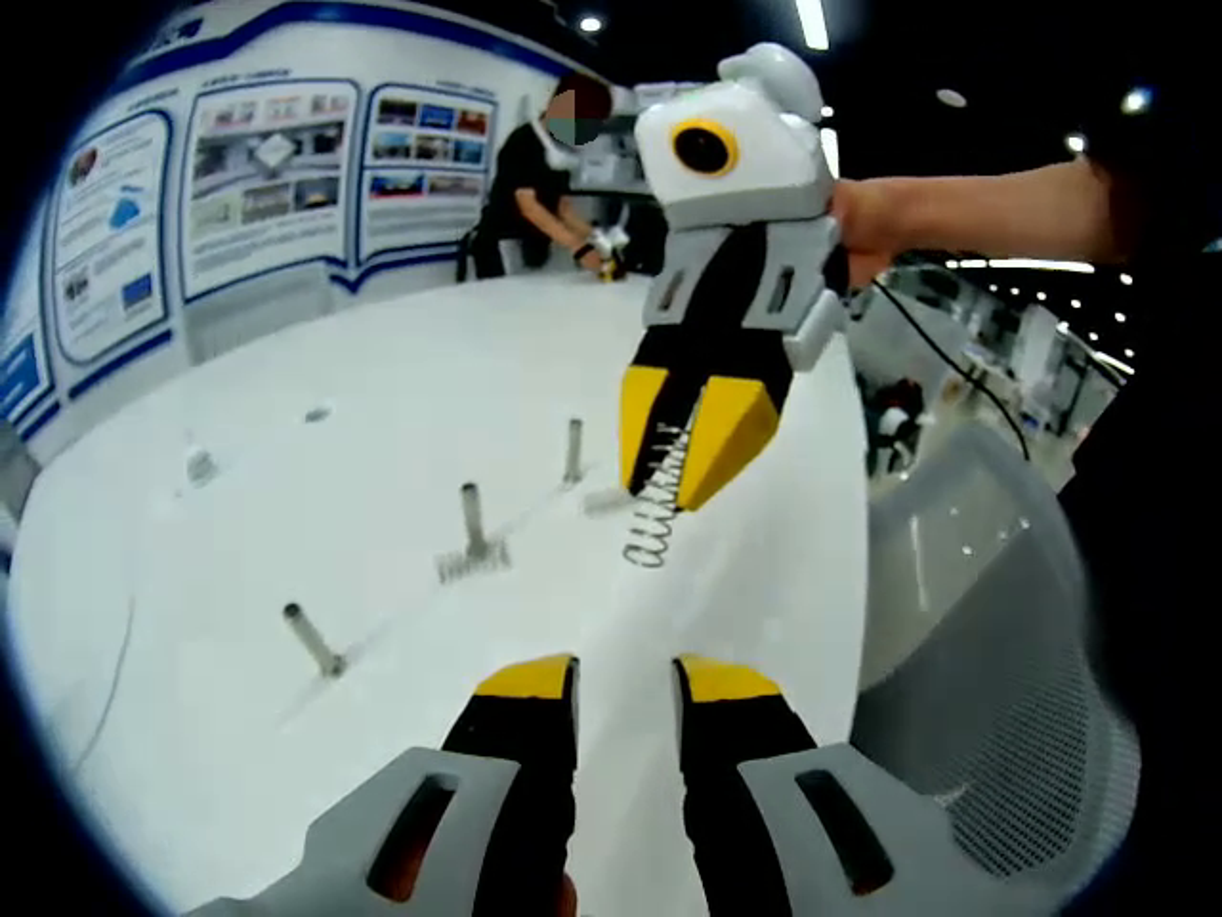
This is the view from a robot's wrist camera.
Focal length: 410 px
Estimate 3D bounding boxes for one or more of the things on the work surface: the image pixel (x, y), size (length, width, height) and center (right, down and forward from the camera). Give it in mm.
- metal peg: [327, 660], [16, 10, 58], [-157, 98, 156] mm
- metal peg: [478, 545], [11, 6, 55], [-90, 45, 256] mm

